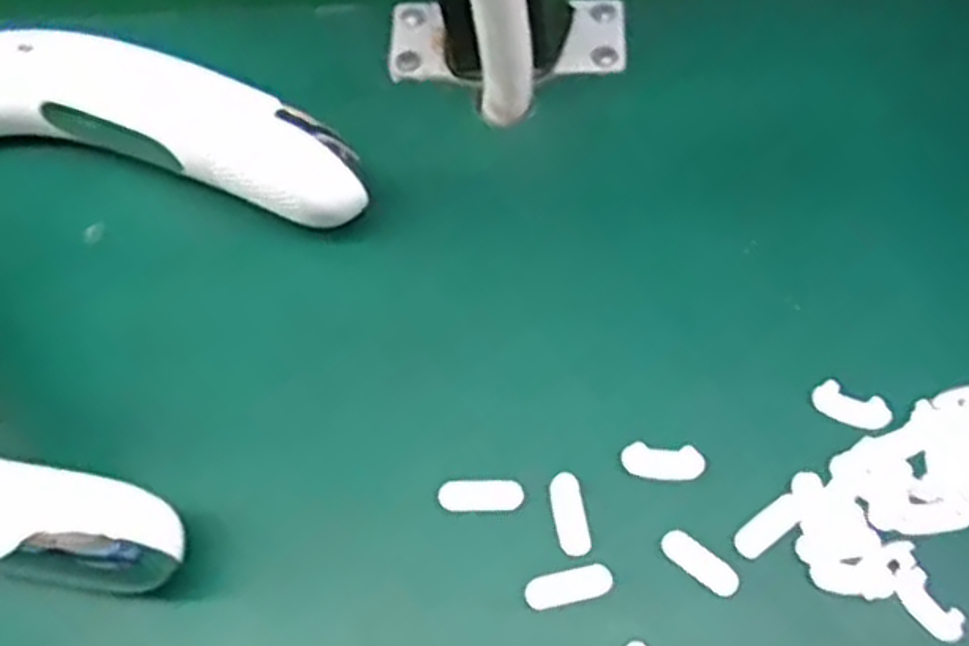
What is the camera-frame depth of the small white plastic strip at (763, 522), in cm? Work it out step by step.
Opposite edges: (737, 552), (800, 501)
True span across the line of sight ~ 2.7 cm
Span in pixels = sqrt((800 - 737)**2 + (552 - 501)**2) = 81 px
Focal length ~ 1000 px
Distance from the camera = focal length * true span / span in pixels = 1000 * 2.7 / 81 = 33.3 cm
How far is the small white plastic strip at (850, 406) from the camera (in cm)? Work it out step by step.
Opposite edges: (812, 391), (892, 421)
True span across the line of sight ~ 3.1 cm
Span in pixels = sqrt((892 - 812)**2 + (421 - 391)**2) = 85 px
Distance from the camera = focal length * true span / span in pixels = 1000 * 3.1 / 85 = 36.5 cm
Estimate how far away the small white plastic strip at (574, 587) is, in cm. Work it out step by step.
Opposite edges: (524, 597), (613, 576)
True span across the line of sight ~ 3.0 cm
Span in pixels = sqrt((613 - 524)**2 + (597 - 576)**2) = 91 px
Distance from the camera = focal length * true span / span in pixels = 1000 * 3.0 / 91 = 33.0 cm
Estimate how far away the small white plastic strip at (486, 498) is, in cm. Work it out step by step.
Opposite edges: (436, 497), (525, 496)
True span across the line of sight ~ 3.1 cm
Span in pixels = sqrt((525 - 436)**2 + (497 - 496)**2) = 89 px
Distance from the camera = focal length * true span / span in pixels = 1000 * 3.1 / 89 = 34.8 cm
